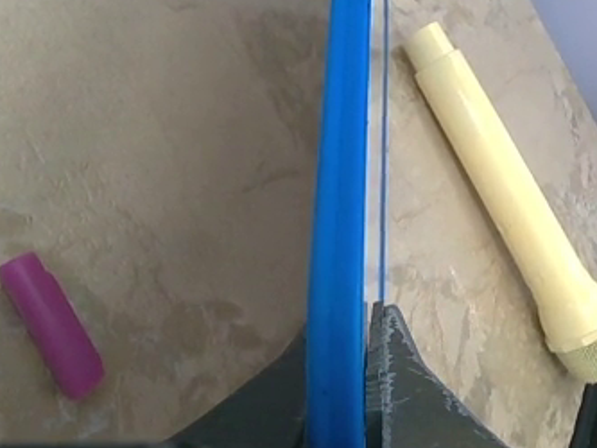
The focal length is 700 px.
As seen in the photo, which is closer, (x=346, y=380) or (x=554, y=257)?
(x=346, y=380)

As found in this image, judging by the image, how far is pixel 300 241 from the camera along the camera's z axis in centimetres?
29.1

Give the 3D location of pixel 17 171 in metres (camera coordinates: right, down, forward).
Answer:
(-0.082, -0.016, 0.219)

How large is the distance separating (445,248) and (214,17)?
0.549 ft

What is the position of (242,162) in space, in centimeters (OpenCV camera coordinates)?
(-2.1, -2.5, 28.4)

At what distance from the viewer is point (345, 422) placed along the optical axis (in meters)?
0.07

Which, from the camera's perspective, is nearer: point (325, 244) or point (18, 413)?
point (325, 244)

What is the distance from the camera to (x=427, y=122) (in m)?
0.40

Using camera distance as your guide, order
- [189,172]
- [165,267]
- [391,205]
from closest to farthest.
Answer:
[165,267] < [189,172] < [391,205]

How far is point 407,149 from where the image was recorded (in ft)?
1.23

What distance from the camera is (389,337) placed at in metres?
0.12

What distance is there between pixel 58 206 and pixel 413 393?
0.16 metres

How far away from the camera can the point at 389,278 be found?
0.33 metres

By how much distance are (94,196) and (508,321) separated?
0.25 metres

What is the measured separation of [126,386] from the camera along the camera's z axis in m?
0.22

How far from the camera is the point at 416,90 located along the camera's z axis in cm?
40.3

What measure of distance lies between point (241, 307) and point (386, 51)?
0.20 meters

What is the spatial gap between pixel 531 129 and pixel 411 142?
6.70 inches

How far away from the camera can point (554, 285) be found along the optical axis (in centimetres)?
38.9

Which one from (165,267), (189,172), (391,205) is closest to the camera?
(165,267)

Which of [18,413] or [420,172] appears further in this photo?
[420,172]

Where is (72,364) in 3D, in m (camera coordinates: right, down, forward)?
(-0.061, 0.038, 0.202)

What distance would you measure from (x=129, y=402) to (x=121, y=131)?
91 mm
